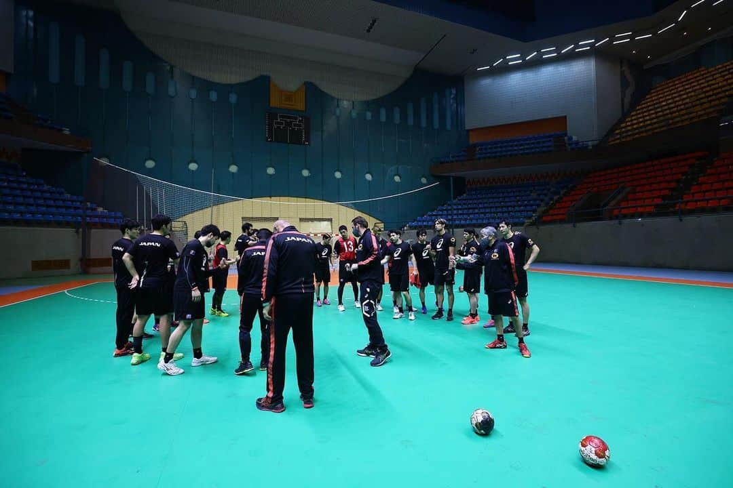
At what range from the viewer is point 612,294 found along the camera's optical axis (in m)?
10.7

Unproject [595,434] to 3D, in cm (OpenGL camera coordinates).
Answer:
(206, -172, -319)

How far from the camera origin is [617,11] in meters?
21.9

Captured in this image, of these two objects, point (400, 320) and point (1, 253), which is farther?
point (1, 253)

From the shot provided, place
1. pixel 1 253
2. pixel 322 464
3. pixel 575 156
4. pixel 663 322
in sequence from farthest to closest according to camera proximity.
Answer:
pixel 575 156 → pixel 1 253 → pixel 663 322 → pixel 322 464

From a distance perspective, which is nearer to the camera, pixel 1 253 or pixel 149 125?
pixel 1 253

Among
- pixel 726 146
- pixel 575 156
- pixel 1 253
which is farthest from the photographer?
pixel 575 156

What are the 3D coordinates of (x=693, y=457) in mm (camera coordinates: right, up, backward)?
(2602, -1701, -2822)

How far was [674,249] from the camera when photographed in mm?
16766

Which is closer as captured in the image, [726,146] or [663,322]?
[663,322]

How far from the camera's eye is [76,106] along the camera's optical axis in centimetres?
2009

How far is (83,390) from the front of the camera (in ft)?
14.2

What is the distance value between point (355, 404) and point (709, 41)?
120 ft

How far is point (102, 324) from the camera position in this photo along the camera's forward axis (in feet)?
25.5

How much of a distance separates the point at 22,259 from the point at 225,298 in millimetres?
11828

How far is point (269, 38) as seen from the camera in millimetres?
23969

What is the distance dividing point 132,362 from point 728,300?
13414mm

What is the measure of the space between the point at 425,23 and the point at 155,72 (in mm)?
17158

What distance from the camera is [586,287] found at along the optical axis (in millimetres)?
12484

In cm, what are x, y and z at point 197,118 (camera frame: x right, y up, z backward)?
(-1076, 804, -2267)

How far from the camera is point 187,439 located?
3225 millimetres

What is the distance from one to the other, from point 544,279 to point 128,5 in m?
26.1

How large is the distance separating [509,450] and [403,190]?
26553mm
